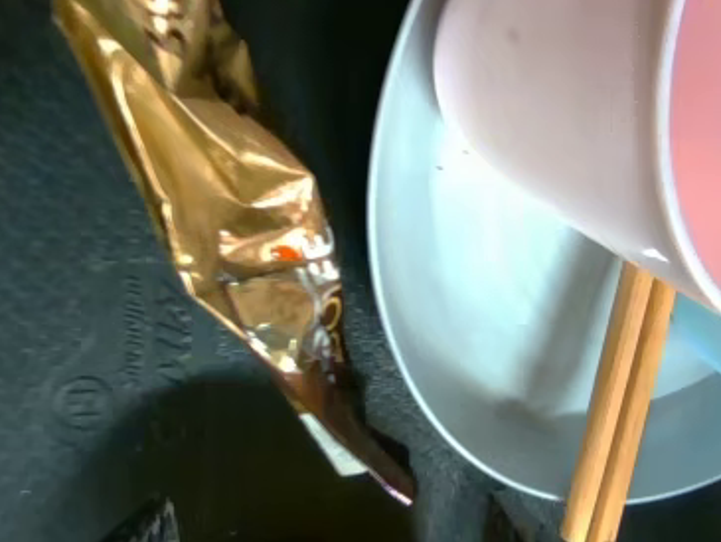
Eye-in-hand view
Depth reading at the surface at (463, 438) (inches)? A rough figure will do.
6
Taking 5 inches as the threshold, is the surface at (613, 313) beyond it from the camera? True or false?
True
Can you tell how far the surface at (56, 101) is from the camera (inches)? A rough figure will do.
5
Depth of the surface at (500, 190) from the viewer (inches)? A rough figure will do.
7
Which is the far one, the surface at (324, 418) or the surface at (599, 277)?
surface at (599, 277)
